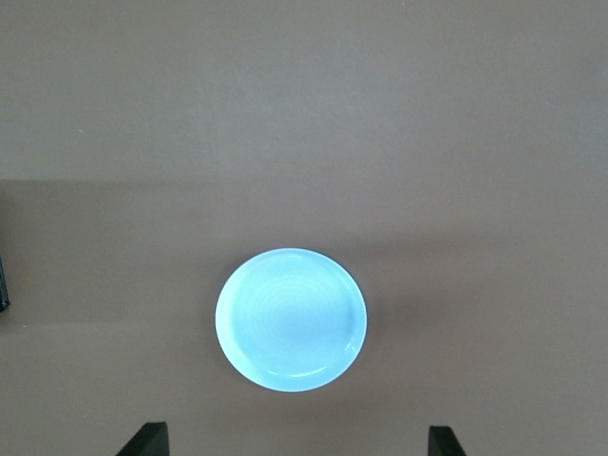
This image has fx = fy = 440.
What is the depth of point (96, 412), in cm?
57.1
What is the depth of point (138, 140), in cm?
50.4
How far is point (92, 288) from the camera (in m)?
0.538
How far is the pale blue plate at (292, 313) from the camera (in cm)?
53.7
